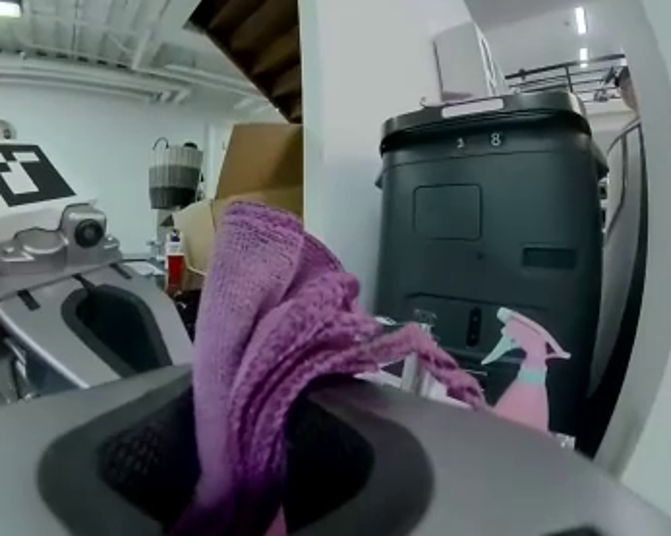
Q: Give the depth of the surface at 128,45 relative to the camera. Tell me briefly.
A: Estimated at 178.3 cm.
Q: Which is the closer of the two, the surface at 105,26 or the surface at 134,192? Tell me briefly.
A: Closer: the surface at 105,26
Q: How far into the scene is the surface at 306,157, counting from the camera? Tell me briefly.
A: I'd estimate 90.3 cm.
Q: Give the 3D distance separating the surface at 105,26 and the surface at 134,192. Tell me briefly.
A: roughly 177.4 cm
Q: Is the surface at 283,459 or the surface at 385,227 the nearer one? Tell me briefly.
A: Closer: the surface at 283,459
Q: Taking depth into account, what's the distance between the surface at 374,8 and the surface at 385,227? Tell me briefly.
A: 100.2 cm or so.
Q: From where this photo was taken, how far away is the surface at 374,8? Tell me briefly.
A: Its depth is about 100.7 cm.
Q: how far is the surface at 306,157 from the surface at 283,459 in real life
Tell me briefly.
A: 91.7 cm
